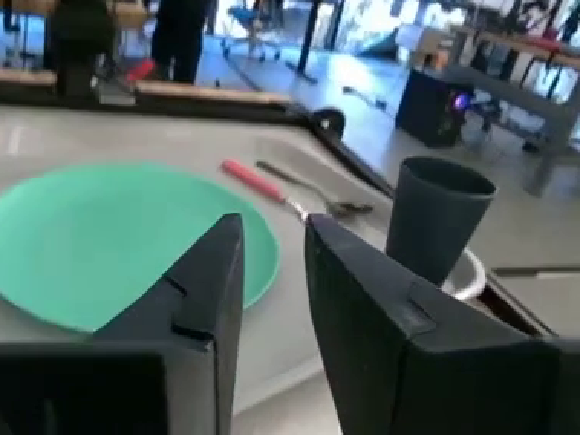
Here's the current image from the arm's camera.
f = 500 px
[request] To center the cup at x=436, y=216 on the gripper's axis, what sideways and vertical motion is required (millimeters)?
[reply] 148 mm right; 130 mm down
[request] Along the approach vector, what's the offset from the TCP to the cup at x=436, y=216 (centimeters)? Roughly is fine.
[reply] around 26 cm
